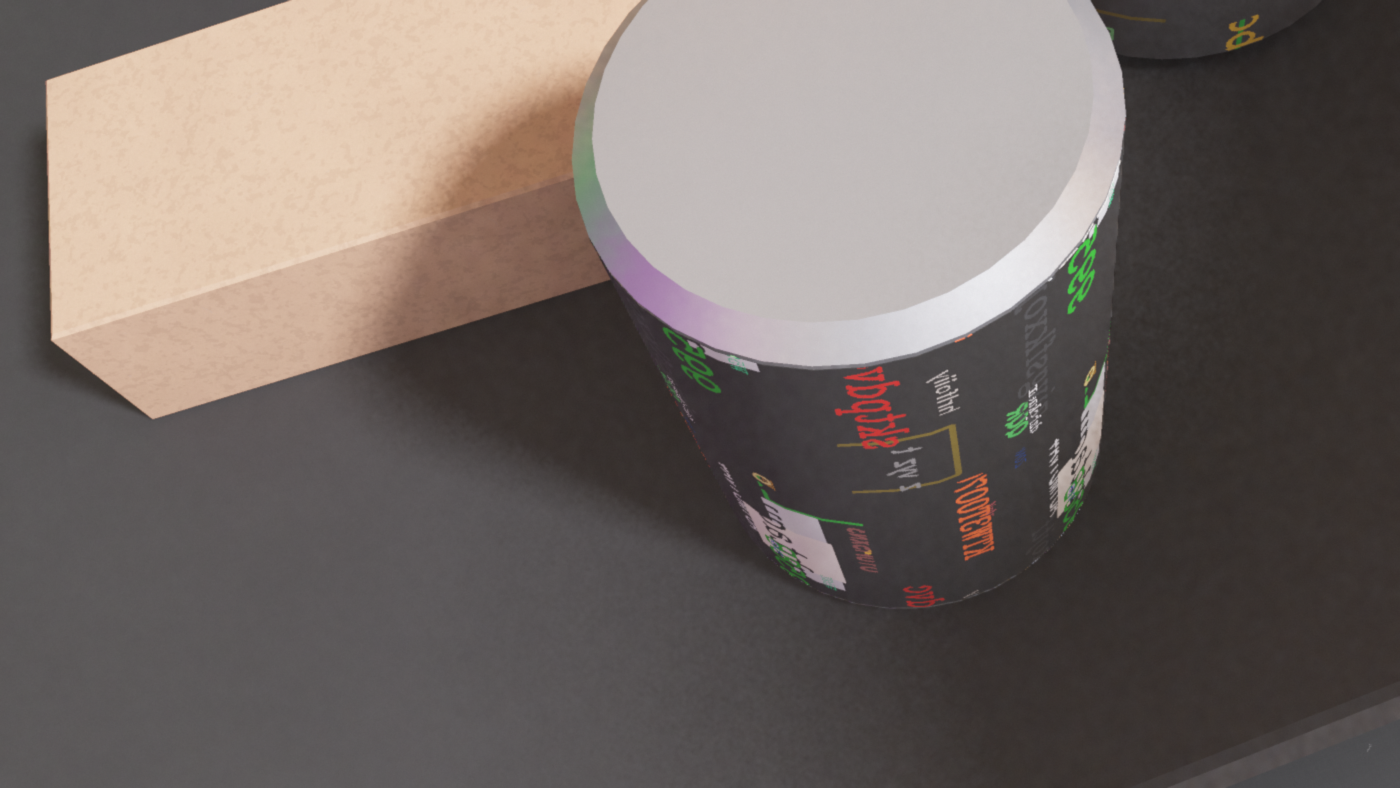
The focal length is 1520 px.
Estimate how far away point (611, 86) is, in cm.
20.9
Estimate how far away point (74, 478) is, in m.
0.333
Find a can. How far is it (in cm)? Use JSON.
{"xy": [870, 268], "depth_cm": 18.8}
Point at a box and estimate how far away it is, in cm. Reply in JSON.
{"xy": [315, 187], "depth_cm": 30.2}
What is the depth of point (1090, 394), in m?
0.239
